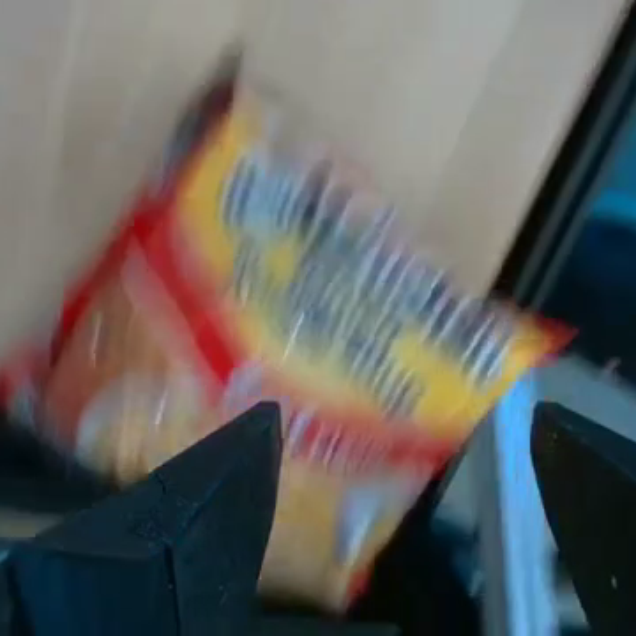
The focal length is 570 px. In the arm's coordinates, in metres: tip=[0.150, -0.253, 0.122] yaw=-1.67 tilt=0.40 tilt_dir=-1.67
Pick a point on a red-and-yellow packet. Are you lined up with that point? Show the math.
Red-and-yellow packet: at (294, 336)
Where the gripper would land: (271, 290)
Offset right in the picture ≈ 0.006 m
Offset up in the picture ≈ -0.017 m
Picture right, in the arm's axes = (cos(yaw), sin(yaw)) = (cos(-1.67), sin(-1.67)) = (-0.099, -0.995)
Picture up, in the arm's axes = (-sin(yaw), cos(yaw)) = (0.995, -0.099)
Move = offset right × picture right + offset up × picture up = 0.006 × (-0.099, -0.995) + (-0.017) × (0.995, -0.099) = (-0.018, -0.004) m
New position = tip + move = (0.150, -0.253) + (-0.018, -0.004) = (0.132, -0.257) m
Distance to move = √((-0.018)² + (-0.004)²) = 0.018 m
Lined up (within 0.02 m)? 0.018 < 0.02, so yes
